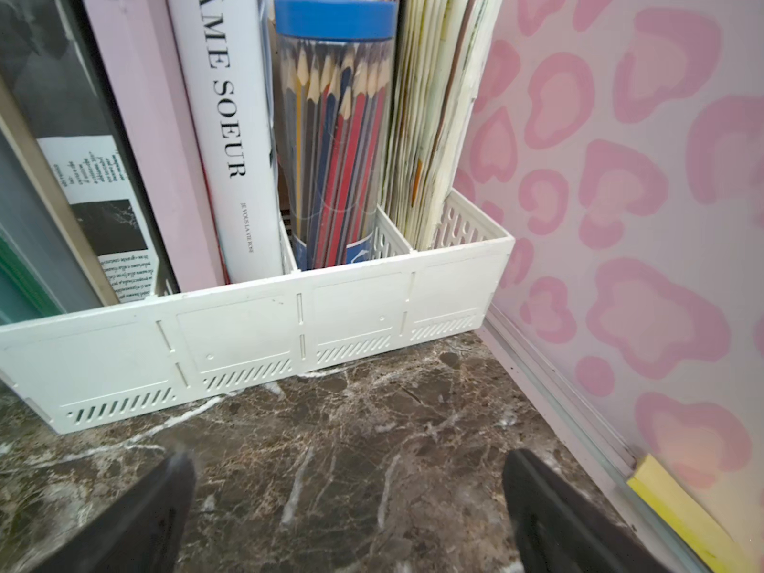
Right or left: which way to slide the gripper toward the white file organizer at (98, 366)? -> I'd say left.
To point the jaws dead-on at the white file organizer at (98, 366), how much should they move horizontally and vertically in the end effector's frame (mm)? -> You'd move 145 mm to the left and 34 mm down.
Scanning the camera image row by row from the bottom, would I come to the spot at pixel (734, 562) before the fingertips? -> Yes.
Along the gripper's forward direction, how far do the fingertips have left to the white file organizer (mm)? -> 84 mm in the pointing direction.
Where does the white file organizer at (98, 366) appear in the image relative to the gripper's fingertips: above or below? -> In the image, the white file organizer at (98, 366) is above the gripper's fingertips.
